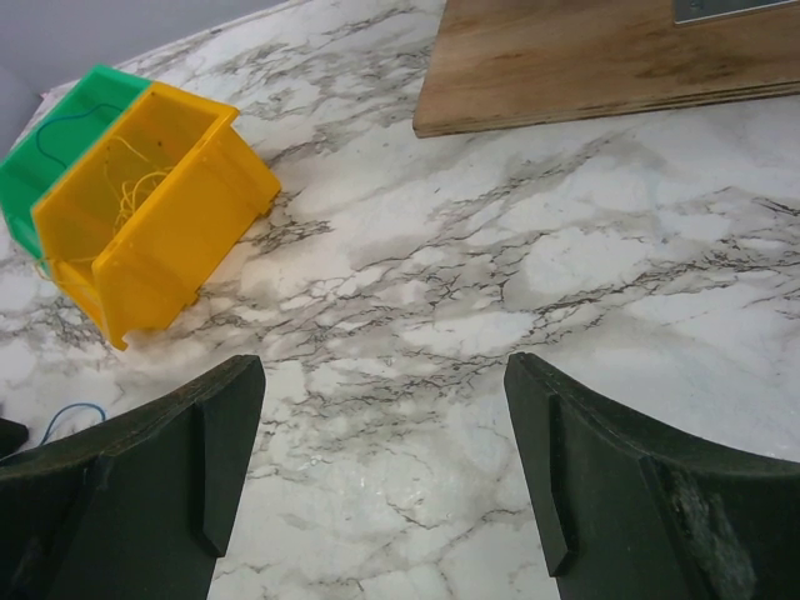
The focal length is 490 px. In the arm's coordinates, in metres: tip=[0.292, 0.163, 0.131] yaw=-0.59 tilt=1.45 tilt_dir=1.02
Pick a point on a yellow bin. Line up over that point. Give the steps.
Yellow bin: pixel (145, 215)
Spot straight below the gripper: (478, 462)
Offset right in the picture ~ -0.186 m
Offset up in the picture ~ 0.159 m
Picture right, in the arm's axes = (cos(yaw), sin(yaw)) = (cos(-0.59), sin(-0.59)) = (0.831, -0.556)
Picture up, in the arm's axes = (-sin(yaw), cos(yaw)) = (0.556, 0.831)
Move = offset right * picture right + offset up * picture up = -0.186 * (0.831, -0.556) + 0.159 * (0.556, 0.831) = (-0.066, 0.236) m
Goal = tip + move = (0.292, 0.163) + (-0.066, 0.236) = (0.226, 0.399) m
Distance to move = sqrt((-0.066)**2 + 0.236**2) = 0.245 m
Lined up already (within 0.02 m)? 0.245 >= 0.02, so no
